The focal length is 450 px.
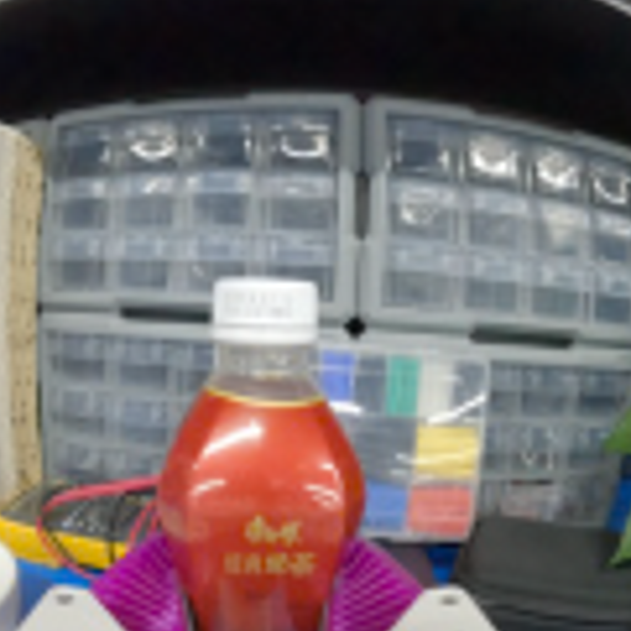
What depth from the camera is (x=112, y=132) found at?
34.8 cm

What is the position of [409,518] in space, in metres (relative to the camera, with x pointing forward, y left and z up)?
(0.289, -0.069, -0.138)

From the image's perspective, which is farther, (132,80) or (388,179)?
(132,80)

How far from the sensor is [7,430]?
0.301 meters

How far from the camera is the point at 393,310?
34.8 cm

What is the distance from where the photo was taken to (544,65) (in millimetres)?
316

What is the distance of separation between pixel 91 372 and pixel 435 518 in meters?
0.307

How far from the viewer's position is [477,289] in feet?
1.140

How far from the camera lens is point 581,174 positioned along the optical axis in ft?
1.108

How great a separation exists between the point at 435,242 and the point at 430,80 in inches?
7.38

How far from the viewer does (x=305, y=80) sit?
429mm

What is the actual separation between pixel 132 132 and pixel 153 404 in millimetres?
237

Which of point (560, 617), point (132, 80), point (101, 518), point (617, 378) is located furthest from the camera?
point (132, 80)

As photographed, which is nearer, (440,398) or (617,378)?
(440,398)

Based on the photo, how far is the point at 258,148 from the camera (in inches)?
13.62

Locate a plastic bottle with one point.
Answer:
(263,534)

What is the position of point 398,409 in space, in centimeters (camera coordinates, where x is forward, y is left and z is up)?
(30.4, -5.8, -6.3)

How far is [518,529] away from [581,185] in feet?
0.936
